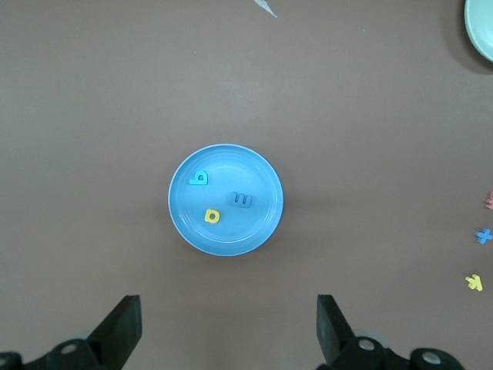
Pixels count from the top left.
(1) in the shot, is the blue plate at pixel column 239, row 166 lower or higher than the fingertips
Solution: Higher
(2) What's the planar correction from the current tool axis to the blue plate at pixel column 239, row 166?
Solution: 7 millimeters left, 69 millimeters up
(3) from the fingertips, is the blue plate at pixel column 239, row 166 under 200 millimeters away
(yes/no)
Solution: No
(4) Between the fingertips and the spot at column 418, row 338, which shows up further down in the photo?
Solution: The spot at column 418, row 338
